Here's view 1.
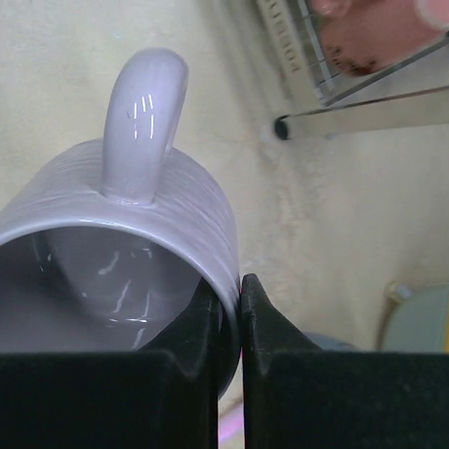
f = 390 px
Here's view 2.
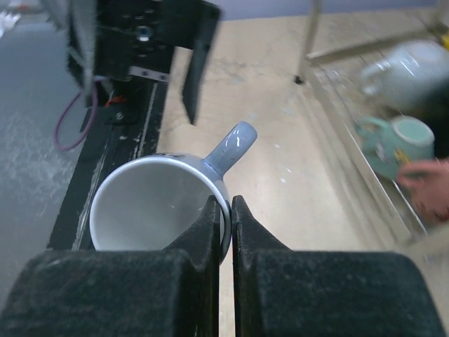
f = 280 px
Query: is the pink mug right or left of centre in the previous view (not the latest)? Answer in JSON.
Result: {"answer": "right"}
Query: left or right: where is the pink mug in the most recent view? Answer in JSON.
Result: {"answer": "right"}
